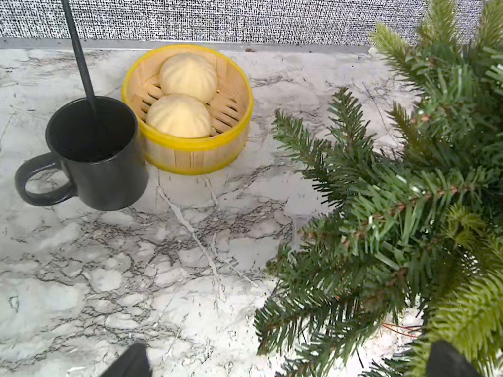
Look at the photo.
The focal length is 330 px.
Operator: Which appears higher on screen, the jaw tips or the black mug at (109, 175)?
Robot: The black mug at (109, 175) is higher in the photo.
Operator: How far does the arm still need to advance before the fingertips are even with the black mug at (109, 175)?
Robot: Estimated 23.0 centimeters.
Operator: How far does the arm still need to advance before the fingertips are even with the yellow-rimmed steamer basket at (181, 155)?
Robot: Estimated 29.9 centimeters.
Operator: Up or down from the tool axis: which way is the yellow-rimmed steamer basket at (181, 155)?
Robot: Shift down.
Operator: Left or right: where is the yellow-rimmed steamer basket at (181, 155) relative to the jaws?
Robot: Left, judging by the image.
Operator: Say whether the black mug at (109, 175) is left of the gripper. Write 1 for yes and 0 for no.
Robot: 1
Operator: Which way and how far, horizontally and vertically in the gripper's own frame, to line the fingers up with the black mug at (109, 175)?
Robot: Move 17.2 centimeters to the left and 6.5 centimeters down.
